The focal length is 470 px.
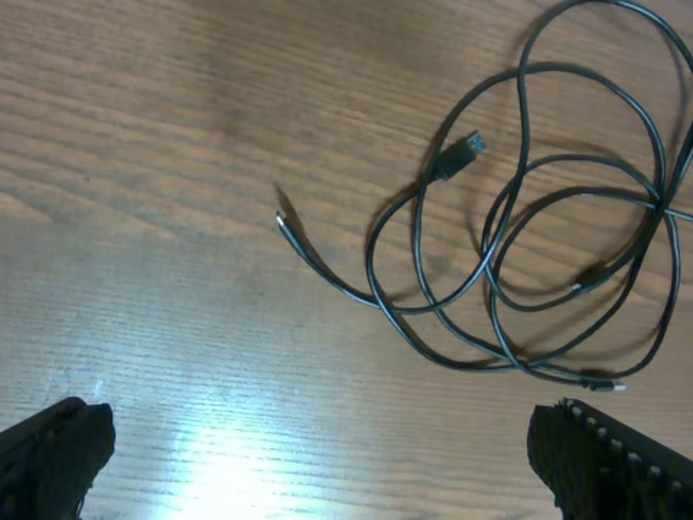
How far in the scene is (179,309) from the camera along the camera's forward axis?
29.2 cm

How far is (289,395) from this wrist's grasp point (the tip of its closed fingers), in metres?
0.231

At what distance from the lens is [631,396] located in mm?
394

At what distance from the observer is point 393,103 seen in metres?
0.315

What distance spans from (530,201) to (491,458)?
7.78 inches

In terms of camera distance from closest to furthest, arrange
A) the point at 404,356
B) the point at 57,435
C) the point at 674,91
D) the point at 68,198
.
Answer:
the point at 57,435 → the point at 68,198 → the point at 404,356 → the point at 674,91

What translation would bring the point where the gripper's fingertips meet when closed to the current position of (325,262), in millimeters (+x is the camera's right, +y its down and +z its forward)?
(-9, -32, 219)

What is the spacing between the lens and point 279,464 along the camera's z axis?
0.320 metres

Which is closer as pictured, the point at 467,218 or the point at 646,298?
the point at 467,218

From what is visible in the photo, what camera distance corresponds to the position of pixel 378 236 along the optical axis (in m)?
0.321

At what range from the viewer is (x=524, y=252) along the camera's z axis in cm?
35.3

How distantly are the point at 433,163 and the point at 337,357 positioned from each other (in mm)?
148

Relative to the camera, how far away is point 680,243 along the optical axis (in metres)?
0.391

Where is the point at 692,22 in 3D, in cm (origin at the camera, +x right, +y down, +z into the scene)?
(26.6, -18.3, 37.2)

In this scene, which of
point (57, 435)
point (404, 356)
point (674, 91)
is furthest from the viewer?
point (674, 91)

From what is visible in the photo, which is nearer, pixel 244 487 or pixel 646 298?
pixel 244 487

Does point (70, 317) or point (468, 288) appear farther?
point (468, 288)

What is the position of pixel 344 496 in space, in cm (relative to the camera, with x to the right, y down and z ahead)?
(-0.2, 17.0, 33.6)

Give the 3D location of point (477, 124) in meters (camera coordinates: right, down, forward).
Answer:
(0.091, -0.094, 0.332)

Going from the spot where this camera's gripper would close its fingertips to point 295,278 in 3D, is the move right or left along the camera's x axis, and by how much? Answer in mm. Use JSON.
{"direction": "left", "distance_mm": 28}

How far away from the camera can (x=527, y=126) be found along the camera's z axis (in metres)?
0.341

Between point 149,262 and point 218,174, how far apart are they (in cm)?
6.9

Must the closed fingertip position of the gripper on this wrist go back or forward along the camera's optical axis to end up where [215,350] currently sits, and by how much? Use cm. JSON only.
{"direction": "forward", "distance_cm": 20.5}

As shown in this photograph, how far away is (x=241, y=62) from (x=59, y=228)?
148mm

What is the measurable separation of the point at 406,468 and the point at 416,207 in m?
0.191

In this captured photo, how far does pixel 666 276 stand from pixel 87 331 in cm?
43.4

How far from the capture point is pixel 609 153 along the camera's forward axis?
1.195 feet
